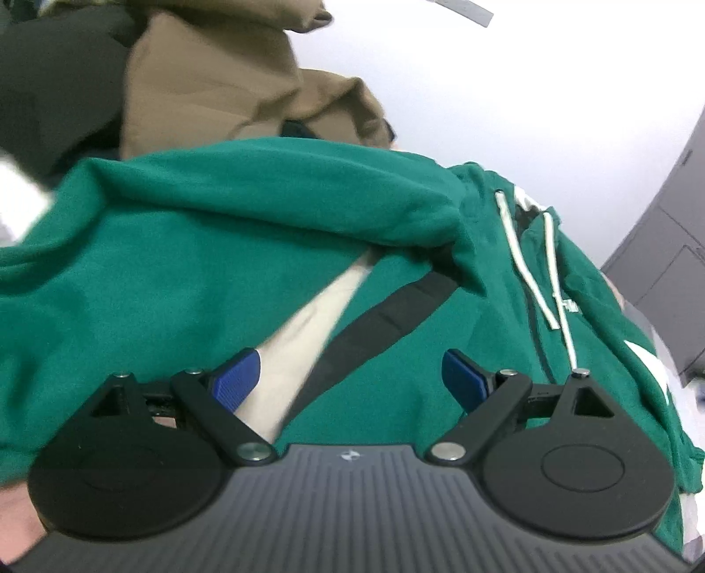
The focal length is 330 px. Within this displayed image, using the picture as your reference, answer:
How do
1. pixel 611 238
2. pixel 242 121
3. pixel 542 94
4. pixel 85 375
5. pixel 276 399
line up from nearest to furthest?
pixel 85 375, pixel 276 399, pixel 242 121, pixel 542 94, pixel 611 238

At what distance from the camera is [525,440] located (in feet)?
0.187

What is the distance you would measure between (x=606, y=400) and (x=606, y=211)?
186.8cm

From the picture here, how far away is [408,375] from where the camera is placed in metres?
0.201

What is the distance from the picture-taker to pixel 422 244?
0.282m

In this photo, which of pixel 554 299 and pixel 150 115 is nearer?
pixel 150 115

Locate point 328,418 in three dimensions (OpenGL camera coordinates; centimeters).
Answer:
(-1.2, -7.6, -16.6)

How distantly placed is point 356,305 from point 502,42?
1.506m

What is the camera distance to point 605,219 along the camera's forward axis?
1370mm

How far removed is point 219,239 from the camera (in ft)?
0.652

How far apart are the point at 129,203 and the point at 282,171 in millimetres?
108

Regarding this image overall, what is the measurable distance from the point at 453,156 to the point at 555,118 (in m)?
0.566

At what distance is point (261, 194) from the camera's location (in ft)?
0.681

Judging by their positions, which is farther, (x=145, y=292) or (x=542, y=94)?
(x=542, y=94)

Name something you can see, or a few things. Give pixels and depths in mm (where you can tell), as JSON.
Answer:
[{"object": "large green hoodie", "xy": [211, 273], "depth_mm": 183}, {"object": "dark garment", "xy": [52, 87]}, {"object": "tan garment", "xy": [229, 84], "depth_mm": 249}]

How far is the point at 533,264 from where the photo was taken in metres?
0.430

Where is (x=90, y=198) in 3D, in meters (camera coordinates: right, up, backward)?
(-0.162, 0.049, -0.152)

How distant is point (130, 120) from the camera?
0.193m
